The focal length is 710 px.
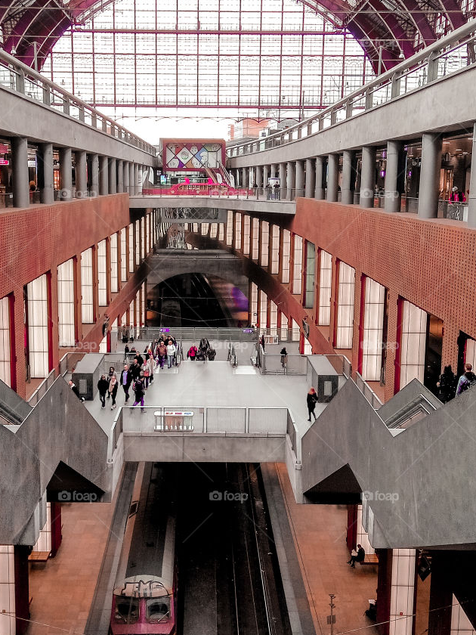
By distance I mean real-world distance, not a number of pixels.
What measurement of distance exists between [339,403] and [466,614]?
4.22 m

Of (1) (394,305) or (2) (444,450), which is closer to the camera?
(2) (444,450)

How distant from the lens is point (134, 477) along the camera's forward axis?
26.5 m

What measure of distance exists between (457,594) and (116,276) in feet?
88.0

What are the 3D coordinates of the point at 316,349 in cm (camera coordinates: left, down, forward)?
(-303, 124, 2792)

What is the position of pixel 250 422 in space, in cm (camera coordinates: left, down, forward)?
(-29, 249, 1700)

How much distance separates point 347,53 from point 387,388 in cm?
5051

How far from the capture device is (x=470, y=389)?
7306mm

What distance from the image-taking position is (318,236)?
88.7 ft

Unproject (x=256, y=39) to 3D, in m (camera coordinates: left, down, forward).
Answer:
(-1.59, -23.97, 61.20)

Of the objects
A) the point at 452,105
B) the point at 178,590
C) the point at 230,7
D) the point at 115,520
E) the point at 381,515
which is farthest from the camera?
the point at 230,7

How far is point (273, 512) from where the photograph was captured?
80.6 ft

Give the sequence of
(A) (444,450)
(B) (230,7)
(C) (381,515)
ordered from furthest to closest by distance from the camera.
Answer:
(B) (230,7) > (C) (381,515) > (A) (444,450)

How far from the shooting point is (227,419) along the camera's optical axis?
1687 centimetres

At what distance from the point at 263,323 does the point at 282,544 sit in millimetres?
28566

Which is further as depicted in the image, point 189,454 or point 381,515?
point 189,454

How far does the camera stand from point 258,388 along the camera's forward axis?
21.1 meters

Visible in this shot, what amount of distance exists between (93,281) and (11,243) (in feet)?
41.3

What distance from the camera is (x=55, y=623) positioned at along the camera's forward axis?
18.2 metres

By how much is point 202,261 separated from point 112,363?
37.9 meters

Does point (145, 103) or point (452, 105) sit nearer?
point (452, 105)

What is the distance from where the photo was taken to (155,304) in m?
63.4

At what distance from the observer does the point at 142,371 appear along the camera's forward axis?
784 inches
